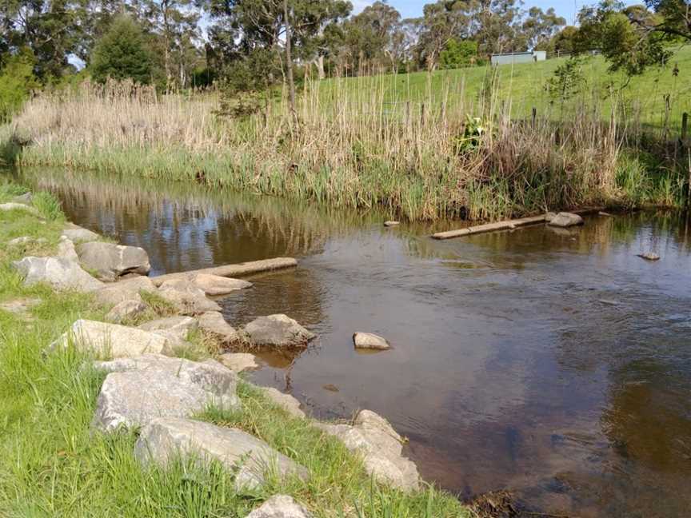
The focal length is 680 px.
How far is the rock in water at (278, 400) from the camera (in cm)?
450.0
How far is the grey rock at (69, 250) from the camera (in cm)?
742.2
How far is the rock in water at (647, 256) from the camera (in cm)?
965.6
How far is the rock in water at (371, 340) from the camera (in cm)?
626.2
